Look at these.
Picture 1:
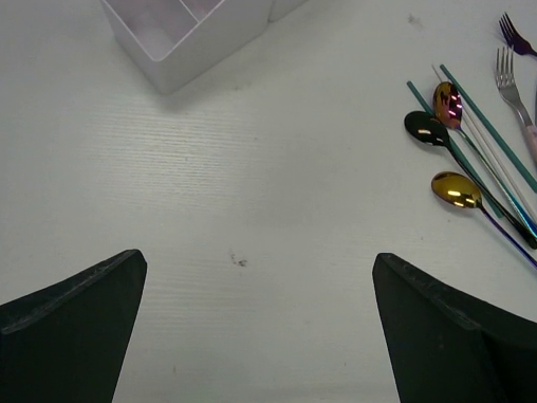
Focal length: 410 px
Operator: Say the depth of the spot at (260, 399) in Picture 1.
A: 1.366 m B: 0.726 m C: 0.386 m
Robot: C
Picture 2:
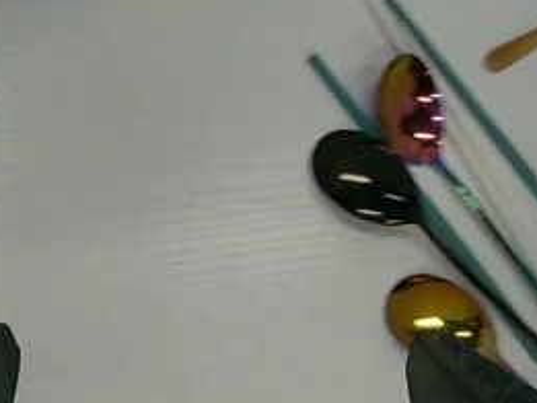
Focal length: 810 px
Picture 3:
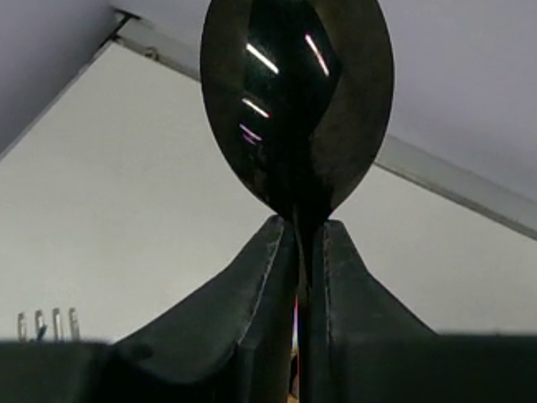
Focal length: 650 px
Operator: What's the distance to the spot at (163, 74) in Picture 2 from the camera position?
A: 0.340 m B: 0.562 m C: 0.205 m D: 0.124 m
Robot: A
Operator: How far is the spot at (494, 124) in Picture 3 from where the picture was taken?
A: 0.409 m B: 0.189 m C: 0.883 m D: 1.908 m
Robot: A
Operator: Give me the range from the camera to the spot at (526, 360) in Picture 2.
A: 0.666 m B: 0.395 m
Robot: B
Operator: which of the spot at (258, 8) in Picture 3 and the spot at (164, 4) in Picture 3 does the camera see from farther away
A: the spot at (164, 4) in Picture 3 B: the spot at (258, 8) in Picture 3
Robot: A
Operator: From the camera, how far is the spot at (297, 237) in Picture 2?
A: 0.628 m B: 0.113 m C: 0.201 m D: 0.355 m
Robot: D
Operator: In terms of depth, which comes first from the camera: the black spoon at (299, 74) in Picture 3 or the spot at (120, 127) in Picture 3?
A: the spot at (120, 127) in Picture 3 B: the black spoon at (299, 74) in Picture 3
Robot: B
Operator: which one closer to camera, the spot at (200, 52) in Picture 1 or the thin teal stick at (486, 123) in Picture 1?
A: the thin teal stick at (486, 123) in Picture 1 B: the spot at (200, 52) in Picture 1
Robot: B
